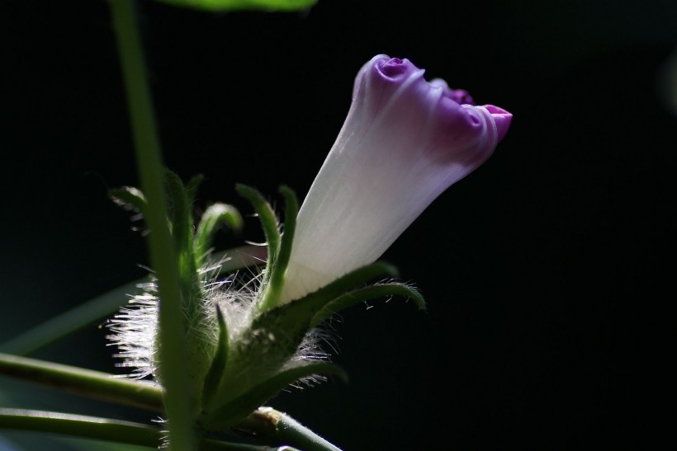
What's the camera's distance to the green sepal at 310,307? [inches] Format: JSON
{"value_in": 5.7}
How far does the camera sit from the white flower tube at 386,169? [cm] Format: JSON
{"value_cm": 15.4}
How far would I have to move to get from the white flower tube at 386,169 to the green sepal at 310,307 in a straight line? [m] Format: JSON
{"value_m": 0.020}
